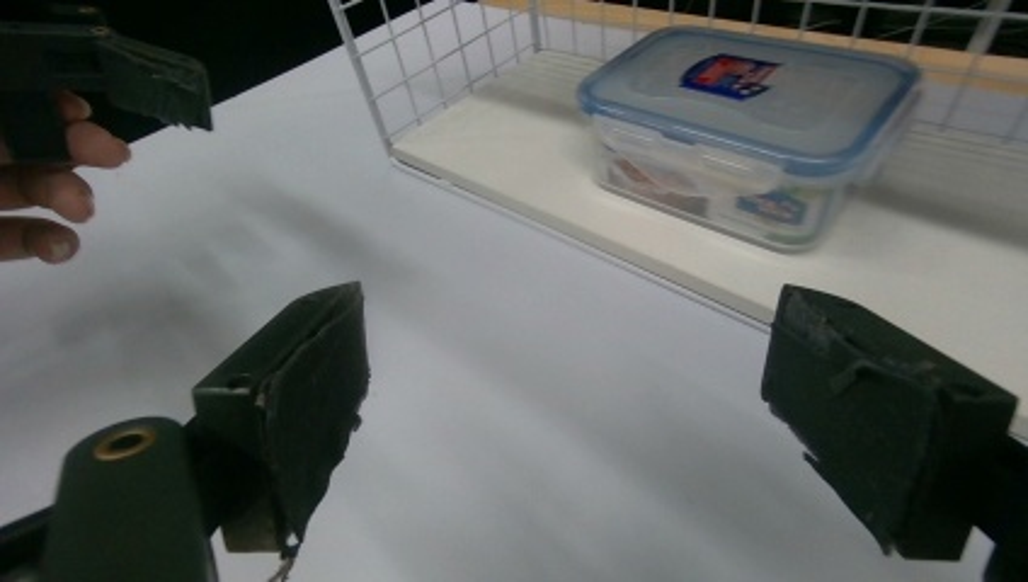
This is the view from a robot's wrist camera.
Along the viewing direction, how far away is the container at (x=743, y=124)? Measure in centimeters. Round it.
20
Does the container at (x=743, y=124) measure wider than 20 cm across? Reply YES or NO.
NO
